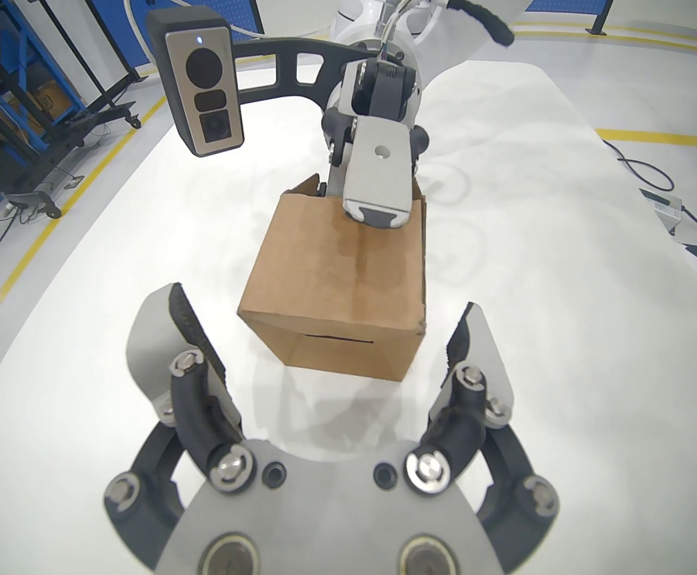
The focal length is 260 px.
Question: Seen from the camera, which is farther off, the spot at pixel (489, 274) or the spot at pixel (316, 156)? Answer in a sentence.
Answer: The spot at pixel (316, 156) is further away.

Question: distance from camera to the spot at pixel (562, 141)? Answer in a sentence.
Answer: I'd say 11.4 inches.

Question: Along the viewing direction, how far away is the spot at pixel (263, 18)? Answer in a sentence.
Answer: I'd estimate 86.3 inches.

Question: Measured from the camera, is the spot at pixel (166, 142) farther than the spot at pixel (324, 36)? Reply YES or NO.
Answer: NO.

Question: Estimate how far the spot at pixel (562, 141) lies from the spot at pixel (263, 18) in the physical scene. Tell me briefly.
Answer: ~123.1 inches

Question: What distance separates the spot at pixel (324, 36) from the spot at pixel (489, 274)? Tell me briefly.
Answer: About 124.1 inches, straight-line.

